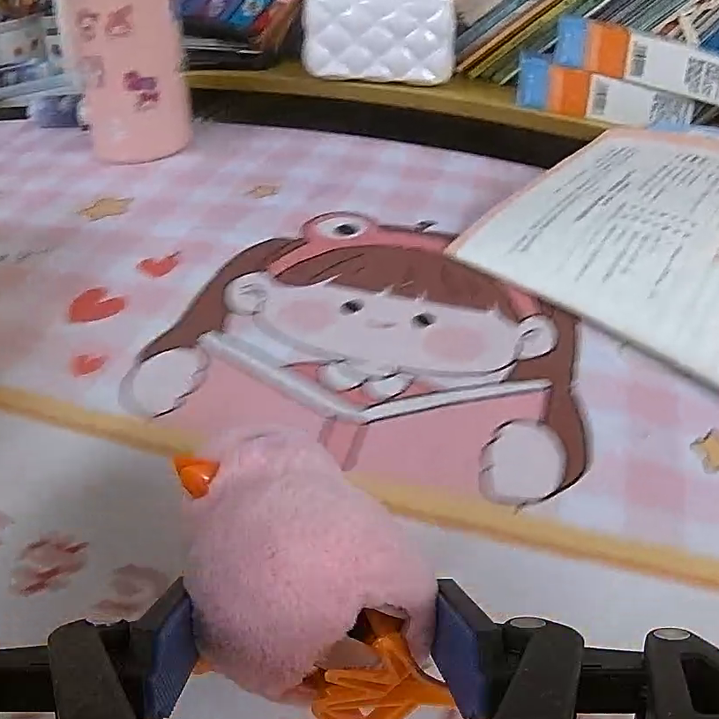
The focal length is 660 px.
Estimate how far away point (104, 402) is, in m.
0.289
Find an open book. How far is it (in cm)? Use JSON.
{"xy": [716, 273], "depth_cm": 28.9}
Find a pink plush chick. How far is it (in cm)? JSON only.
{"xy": [288, 565], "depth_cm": 12.0}
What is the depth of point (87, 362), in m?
0.311
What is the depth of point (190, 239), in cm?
39.2
